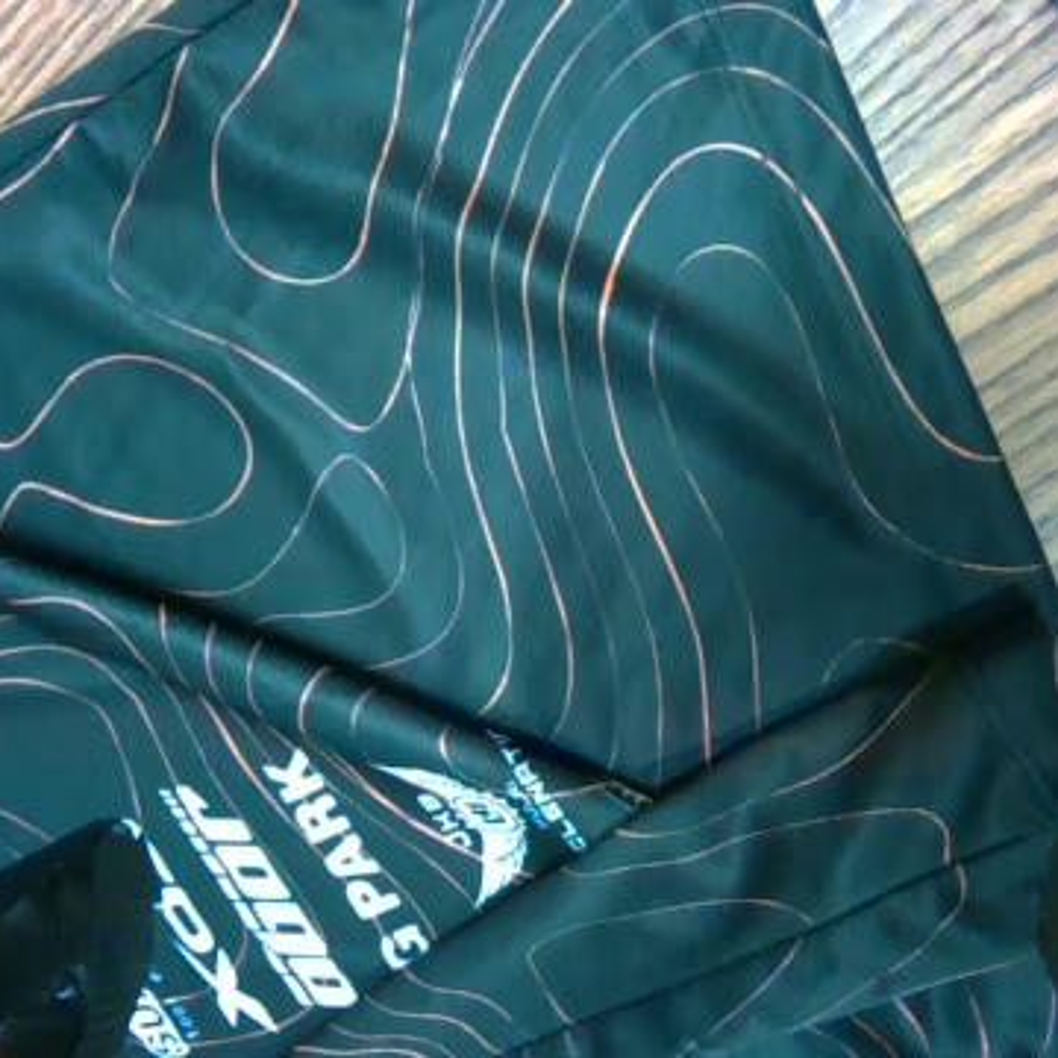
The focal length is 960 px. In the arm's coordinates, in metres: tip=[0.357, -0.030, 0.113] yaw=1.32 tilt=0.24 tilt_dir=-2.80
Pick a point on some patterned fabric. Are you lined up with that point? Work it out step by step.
Patterned fabric: pixel (342, 489)
Going straight down, the gripper lands at: (674, 558)
Gap right in the picture ≈ -0.078 m
Gap up in the picture ≈ 0.013 m
Picture right, in the arm's axes = (cos(yaw), sin(yaw)) = (cos(1.32), sin(1.32)) = (0.248, 0.969)
Picture up, in the arm's axes = (-sin(yaw), cos(yaw)) = (-0.969, 0.248)
Move = gap right × picture right + gap up × picture up = -0.078 × (0.248, 0.969) + 0.013 × (-0.969, 0.248) = (-0.032, -0.072) m
Target = tip + move = (0.357, -0.030) + (-0.032, -0.072) = (0.325, -0.102) m
Distance to move = √((-0.032)² + (-0.072)²) = 0.079 m
Lined up (within 0.02 m)? 0.079 ≥ 0.02, so no
